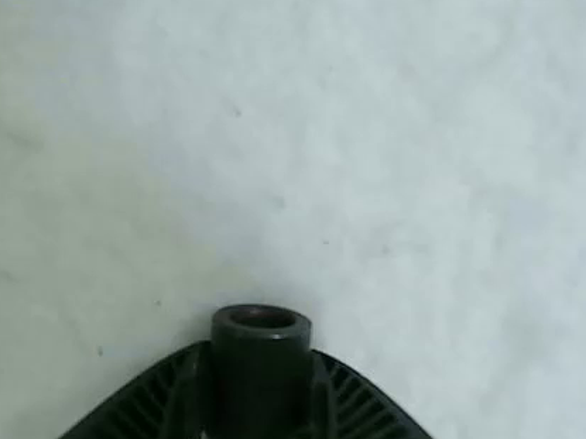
the surface at column 325, row 89 range from camera - 11.2 centimeters
the surface at column 483, row 222 depth (from camera) - 11.8 centimeters
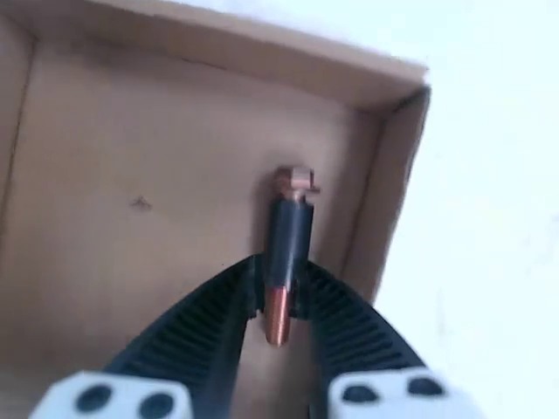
the surface at column 445, row 403 range from camera - 7.2 centimeters
the surface at column 470, row 52 depth (from camera) - 16.2 centimeters
